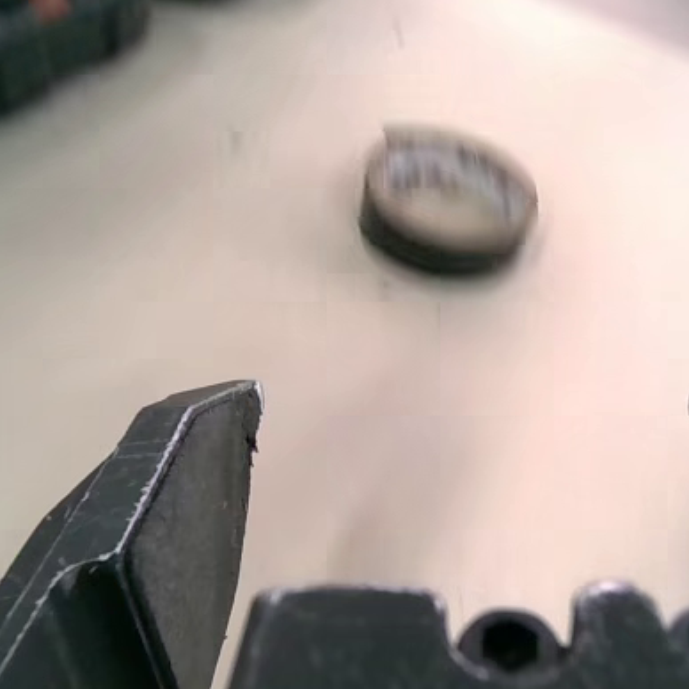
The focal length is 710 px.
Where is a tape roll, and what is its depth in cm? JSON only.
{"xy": [444, 197], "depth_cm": 20.6}
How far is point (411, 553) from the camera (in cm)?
14.4
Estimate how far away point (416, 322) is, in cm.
19.2
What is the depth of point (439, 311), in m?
0.20
